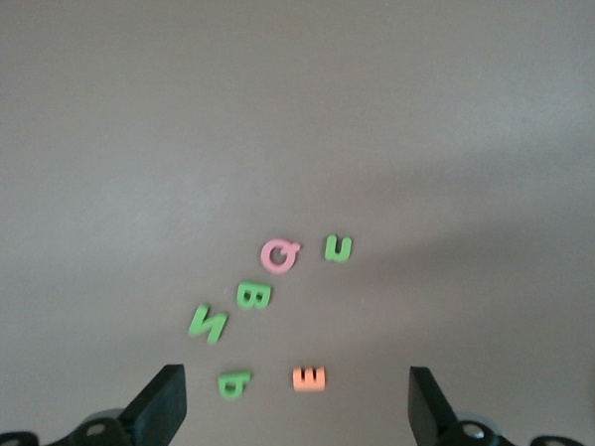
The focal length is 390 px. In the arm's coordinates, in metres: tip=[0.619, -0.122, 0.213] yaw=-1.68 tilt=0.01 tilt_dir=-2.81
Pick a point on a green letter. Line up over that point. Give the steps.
Green letter: at (252, 295)
Going straight down, the gripper lands at: (310, 284)
Error right in the image: about -0.056 m
Error up in the image: about -0.009 m
Image right, in the arm's axes = (cos(yaw), sin(yaw)) = (cos(-1.68), sin(-1.68)) = (-0.109, -0.994)
Image up, in the arm's axes = (-sin(yaw), cos(yaw)) = (0.994, -0.109)
Move = error right * image right + error up * image up = -0.056 * (-0.109, -0.994) + (-0.009) * (0.994, -0.109) = (-0.003, 0.057) m
Goal = tip + move = (0.619, -0.122) + (-0.003, 0.057) = (0.616, -0.065) m
Distance to move = sqrt((-0.003)^2 + 0.057^2) = 0.057 m
Lined up to begin with (within 0.02 m)? 0.057 >= 0.02, so no
